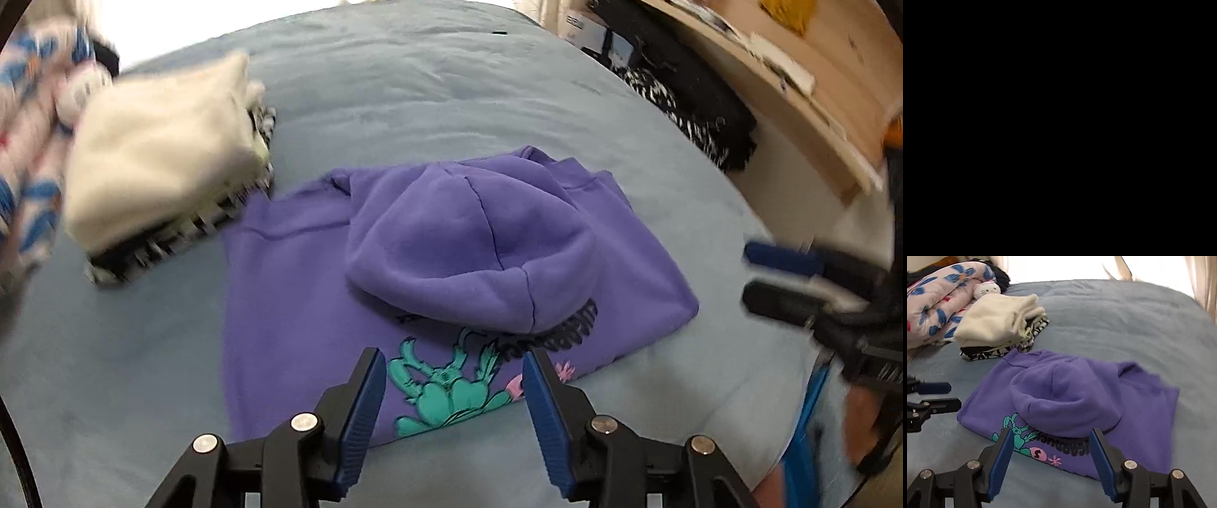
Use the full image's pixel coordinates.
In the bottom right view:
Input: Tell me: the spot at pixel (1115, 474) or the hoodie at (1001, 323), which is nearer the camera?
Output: The spot at pixel (1115, 474).
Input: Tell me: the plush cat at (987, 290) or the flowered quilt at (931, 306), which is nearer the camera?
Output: The flowered quilt.
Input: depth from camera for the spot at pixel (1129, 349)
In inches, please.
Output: 19.9 in.
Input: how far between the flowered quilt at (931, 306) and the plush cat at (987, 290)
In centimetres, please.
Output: 36.6 cm.
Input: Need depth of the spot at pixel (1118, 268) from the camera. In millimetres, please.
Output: 980 mm.
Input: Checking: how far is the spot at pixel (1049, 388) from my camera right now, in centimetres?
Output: 31.7 cm.
